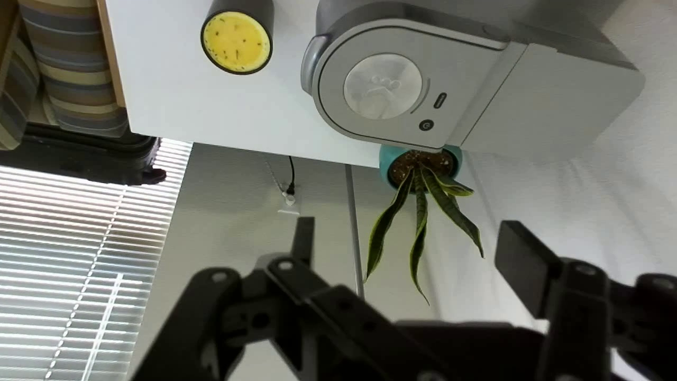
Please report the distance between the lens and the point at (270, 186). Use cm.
About 123.8 centimetres.
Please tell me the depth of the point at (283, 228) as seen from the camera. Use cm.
About 117.5 centimetres.
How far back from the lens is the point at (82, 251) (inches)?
About 41.0 inches.
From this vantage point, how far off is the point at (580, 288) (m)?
About 0.105 metres.
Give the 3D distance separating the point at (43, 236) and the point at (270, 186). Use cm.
About 62.0 centimetres.
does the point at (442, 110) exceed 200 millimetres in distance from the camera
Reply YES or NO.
YES.
